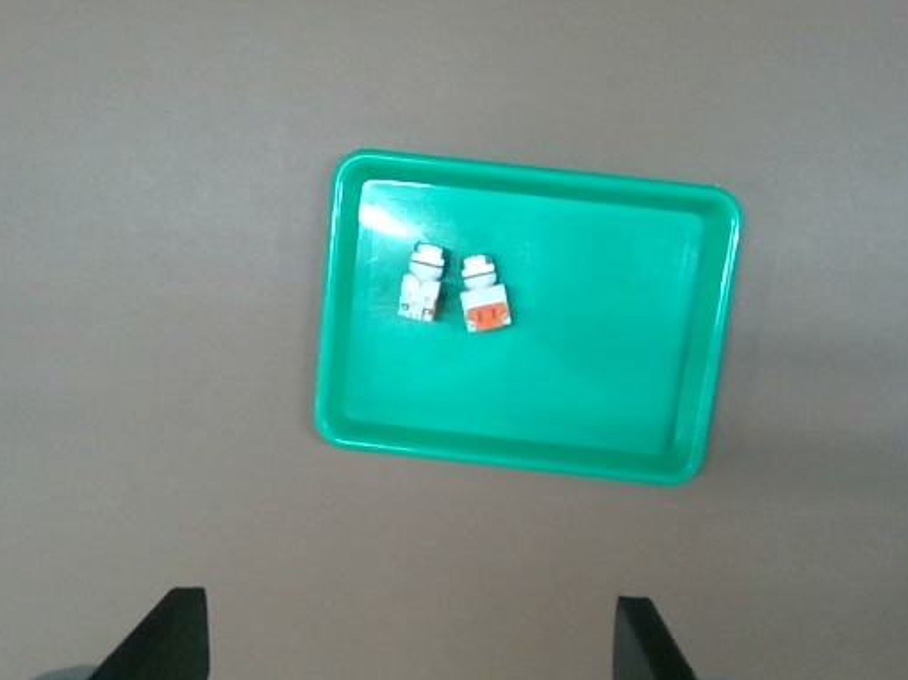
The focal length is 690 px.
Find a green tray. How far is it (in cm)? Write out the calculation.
Position in the image: (594, 386)
Edges: (325, 295), (720, 338)
Size in the image = sqrt((720 - 325)^2 + (338 - 295)^2) = 397 px
Real size ≈ 33.3 cm
Depth = focal length * real size / size in the image = 690 * 33.3 / 397 = 57.9 cm
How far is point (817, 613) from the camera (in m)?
0.63
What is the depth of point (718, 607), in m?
0.64
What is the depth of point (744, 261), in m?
0.59
